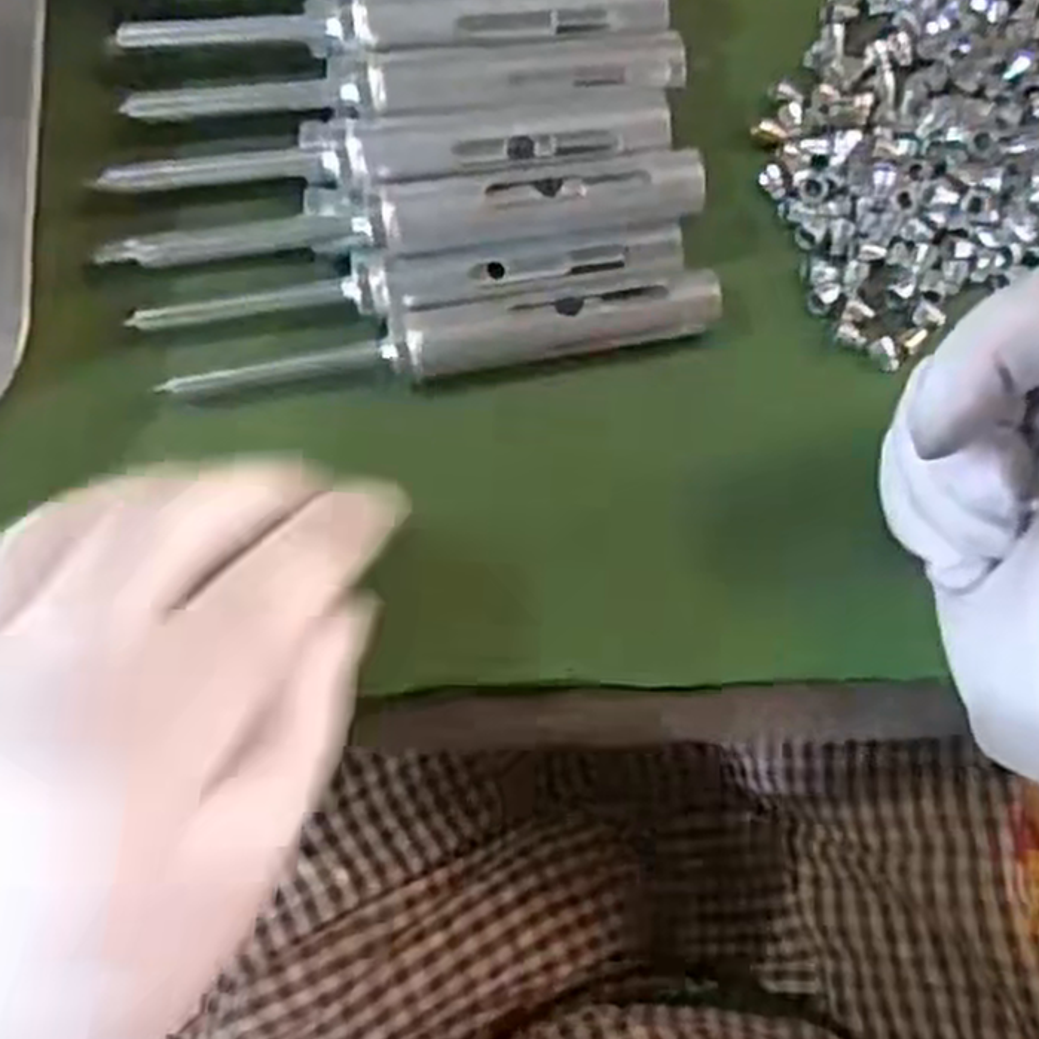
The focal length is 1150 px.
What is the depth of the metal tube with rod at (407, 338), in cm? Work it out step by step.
Edges: (162, 390), (723, 300)
Actual size ≈ 15.3 cm
Size in pixels = √((723 - 162)² + (390 - 300)²) = 568 px
Depth = focal length × actual size / size in pixels = 1150 × 15.3 / 568 = 31.0 cm
